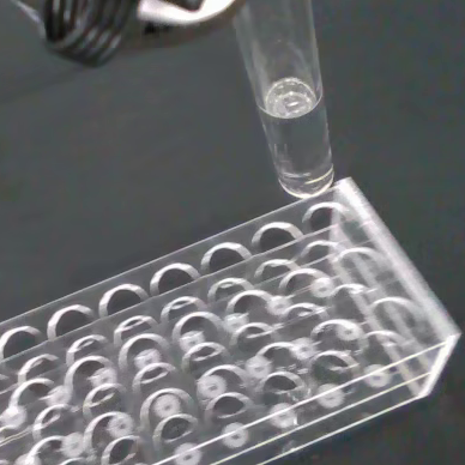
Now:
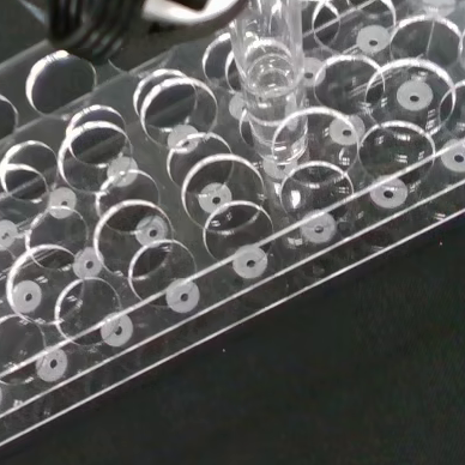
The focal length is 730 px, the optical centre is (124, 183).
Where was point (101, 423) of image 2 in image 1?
out of view
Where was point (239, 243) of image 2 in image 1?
[179, 441]
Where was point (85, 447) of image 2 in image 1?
out of view
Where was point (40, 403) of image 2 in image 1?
out of view
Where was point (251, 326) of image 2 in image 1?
out of view
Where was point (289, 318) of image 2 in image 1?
out of view
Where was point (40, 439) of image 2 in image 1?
out of view
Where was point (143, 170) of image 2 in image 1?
[117, 379]
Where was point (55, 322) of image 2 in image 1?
out of view
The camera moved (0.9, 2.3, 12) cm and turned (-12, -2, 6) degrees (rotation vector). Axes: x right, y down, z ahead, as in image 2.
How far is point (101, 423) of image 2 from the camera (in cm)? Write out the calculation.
Same point in image 1: out of view, so can't triangulate
Depth ≈ 23.3 cm
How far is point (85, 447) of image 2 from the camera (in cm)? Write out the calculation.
Same point in image 1: out of view, so can't triangulate
Depth ≈ 23.1 cm
